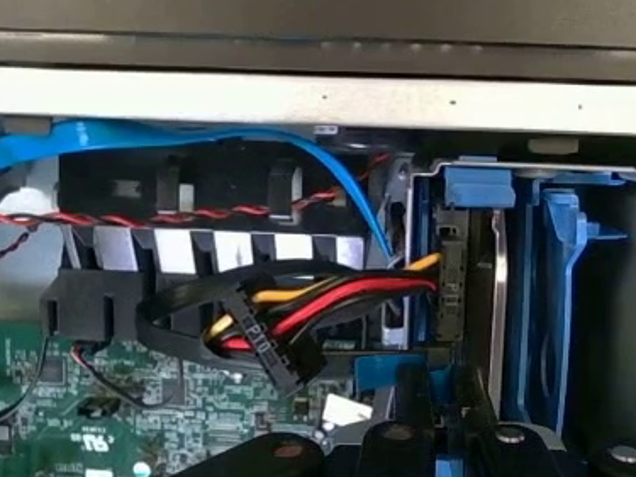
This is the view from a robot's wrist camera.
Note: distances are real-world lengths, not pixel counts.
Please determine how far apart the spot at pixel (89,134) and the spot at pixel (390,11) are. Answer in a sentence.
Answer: A straight line from the spot at pixel (89,134) to the spot at pixel (390,11) would be 0.078 m long.
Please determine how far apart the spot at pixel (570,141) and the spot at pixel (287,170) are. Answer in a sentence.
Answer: A straight line from the spot at pixel (570,141) to the spot at pixel (287,170) would be 0.095 m long.
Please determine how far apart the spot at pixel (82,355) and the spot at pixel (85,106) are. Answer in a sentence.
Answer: A straight line from the spot at pixel (82,355) to the spot at pixel (85,106) would be 0.192 m long.
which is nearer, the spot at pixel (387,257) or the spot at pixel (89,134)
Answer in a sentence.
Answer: The nearer to the camera, of the spot at pixel (387,257) and the spot at pixel (89,134), is the spot at pixel (89,134).
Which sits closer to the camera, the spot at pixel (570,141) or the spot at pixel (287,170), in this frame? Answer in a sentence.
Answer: In the depth comparison of the spot at pixel (570,141) and the spot at pixel (287,170), the closer one is the spot at pixel (570,141).
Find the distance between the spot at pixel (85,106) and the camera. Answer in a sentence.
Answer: In this image, the depth of the spot at pixel (85,106) is roughly 0.157 m.
